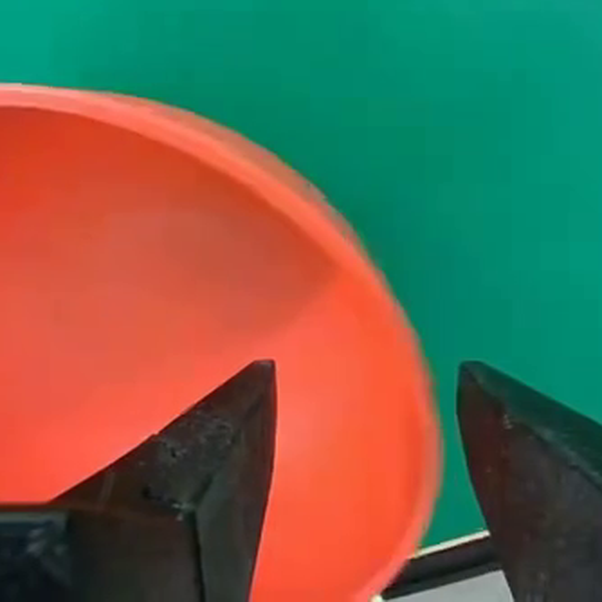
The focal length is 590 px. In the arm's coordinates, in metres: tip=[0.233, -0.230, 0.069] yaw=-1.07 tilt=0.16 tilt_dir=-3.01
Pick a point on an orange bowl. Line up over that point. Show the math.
Orange bowl: pixel (31, 253)
Going straight down, the gripper lands at: (364, 216)
Gap right in the picture ≈ -0.095 m
Gap up in the picture ≈ -0.001 m
Picture right, in the arm's axes = (cos(yaw), sin(yaw)) = (cos(-1.07), sin(-1.07)) = (0.480, -0.877)
Picture up, in the arm's axes = (-sin(yaw), cos(yaw)) = (0.877, 0.480)
Move = gap right × picture right + gap up × picture up = -0.095 × (0.480, -0.877) + (-0.001) × (0.877, 0.480) = (-0.046, 0.083) m
Goal = tip + move = (0.233, -0.230) + (-0.046, 0.083) = (0.187, -0.147) m
Distance to move = √((-0.046)² + 0.083²) = 0.095 m
Already lined up (within 0.02 m)? 0.095 ≥ 0.02, so no
